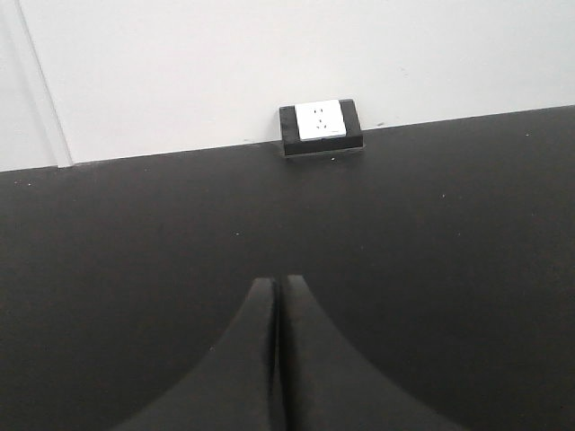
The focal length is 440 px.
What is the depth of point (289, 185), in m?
0.704
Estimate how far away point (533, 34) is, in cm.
83.2
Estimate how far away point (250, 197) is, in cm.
67.9
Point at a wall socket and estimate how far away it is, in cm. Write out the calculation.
Pixel: (320, 118)
Edge pixels: (297, 123), (342, 117)
Size in the image = sqrt((342 - 297)**2 + (123 - 117)**2) = 45 px
True size ~ 8.4 cm
Distance = focal length * true size / size in the image = 440 * 8.4 / 45 = 82.1 cm
